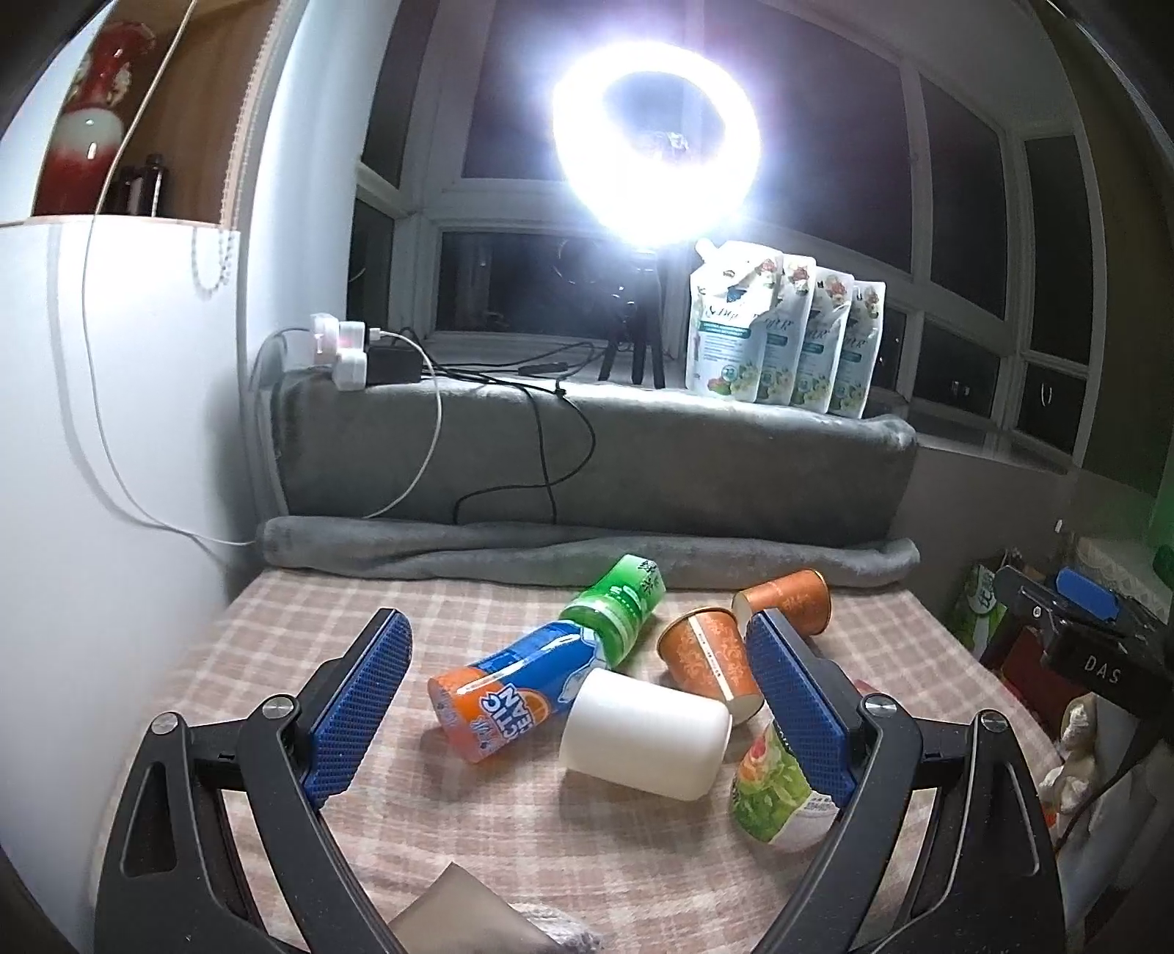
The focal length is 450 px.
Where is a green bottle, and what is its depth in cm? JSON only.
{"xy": [625, 597], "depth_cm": 37.0}
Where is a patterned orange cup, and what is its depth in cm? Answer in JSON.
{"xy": [703, 647], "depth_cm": 31.7}
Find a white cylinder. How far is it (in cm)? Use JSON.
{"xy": [633, 733], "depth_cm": 23.4}
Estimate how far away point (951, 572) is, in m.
0.590
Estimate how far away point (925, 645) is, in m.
0.383
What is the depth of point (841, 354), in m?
0.581
